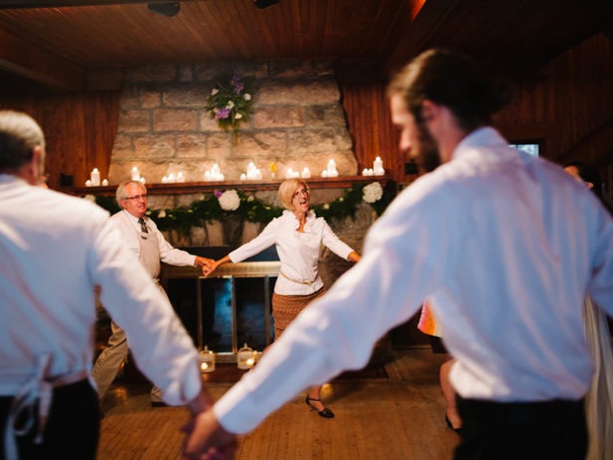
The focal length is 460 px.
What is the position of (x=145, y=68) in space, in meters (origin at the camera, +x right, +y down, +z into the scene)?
(-1.78, -1.78, 5.01)

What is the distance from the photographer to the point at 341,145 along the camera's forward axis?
5.00m

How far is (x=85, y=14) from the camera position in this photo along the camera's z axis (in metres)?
3.60

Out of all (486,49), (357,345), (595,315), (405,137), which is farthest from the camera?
(486,49)

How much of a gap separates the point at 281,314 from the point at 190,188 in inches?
74.2

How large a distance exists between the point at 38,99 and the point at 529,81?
5731 millimetres

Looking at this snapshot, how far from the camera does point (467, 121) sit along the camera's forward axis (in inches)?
42.8

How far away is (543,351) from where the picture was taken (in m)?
0.93

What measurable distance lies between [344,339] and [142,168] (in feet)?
14.9

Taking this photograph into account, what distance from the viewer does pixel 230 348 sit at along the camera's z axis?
4.84m

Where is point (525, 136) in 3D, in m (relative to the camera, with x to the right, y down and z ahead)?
(2.56, -1.09, 5.45)

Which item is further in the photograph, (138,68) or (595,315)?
(138,68)

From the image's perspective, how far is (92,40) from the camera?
4.24 m

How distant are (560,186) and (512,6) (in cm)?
314

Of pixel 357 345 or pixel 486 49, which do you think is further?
pixel 486 49

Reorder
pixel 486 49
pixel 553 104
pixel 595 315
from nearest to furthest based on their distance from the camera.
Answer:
1. pixel 595 315
2. pixel 486 49
3. pixel 553 104

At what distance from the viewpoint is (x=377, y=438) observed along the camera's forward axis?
3031 millimetres

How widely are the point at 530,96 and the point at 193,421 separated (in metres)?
5.61

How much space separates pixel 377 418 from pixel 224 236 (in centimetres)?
241

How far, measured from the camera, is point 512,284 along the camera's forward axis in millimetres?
923

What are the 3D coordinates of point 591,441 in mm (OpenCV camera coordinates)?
(1503, 1117, 2465)

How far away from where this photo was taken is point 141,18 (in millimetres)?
3708

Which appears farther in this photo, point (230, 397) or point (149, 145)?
point (149, 145)
